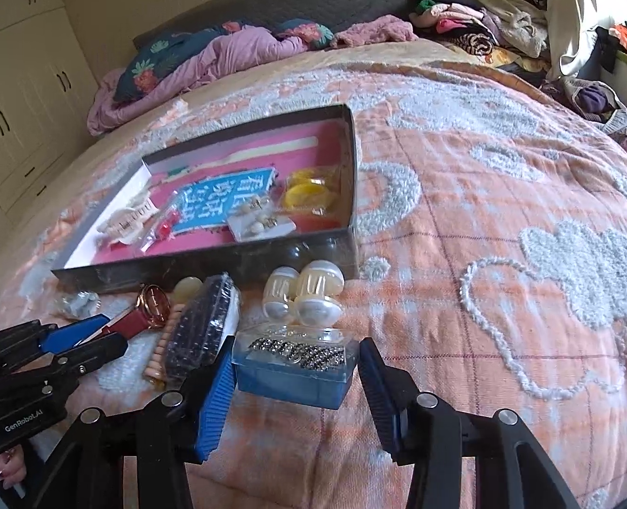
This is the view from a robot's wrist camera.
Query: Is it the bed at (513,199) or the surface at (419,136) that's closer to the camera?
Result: bed at (513,199)
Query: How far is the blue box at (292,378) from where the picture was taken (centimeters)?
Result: 9.6
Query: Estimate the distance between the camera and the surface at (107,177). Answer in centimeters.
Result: 50.4
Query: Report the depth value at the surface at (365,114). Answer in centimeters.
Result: 36.5
